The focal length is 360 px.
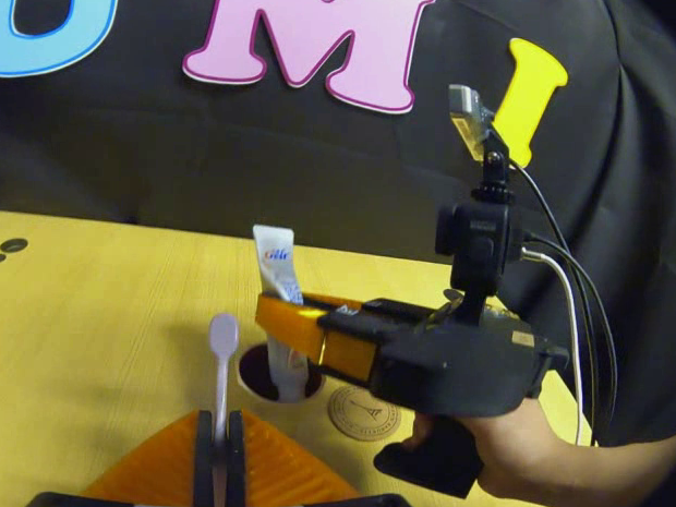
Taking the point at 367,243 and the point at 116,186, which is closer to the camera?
the point at 116,186

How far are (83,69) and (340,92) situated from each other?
38.4 cm

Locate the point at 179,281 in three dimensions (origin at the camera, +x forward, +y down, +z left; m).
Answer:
(0.474, 0.048, 0.232)

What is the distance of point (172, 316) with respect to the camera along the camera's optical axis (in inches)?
16.00

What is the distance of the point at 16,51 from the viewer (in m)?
0.262

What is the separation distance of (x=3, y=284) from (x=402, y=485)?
0.597 meters

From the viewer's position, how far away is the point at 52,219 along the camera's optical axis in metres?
0.497

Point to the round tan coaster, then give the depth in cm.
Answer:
(364,411), 37.3 cm

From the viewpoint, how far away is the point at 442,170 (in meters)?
0.614

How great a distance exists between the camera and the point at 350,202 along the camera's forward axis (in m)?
0.620

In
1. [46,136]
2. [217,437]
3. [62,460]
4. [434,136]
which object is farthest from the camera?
[434,136]

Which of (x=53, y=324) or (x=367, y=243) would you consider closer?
(x=53, y=324)

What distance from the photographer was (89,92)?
364 millimetres

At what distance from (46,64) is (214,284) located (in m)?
0.476

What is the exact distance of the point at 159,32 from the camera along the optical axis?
34.4 centimetres

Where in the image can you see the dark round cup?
(252, 370)

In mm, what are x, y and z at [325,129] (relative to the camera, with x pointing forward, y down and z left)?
(515, -217, 9)

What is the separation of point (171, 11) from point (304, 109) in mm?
257

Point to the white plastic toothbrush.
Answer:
(222, 337)

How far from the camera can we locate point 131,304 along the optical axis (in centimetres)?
39.6
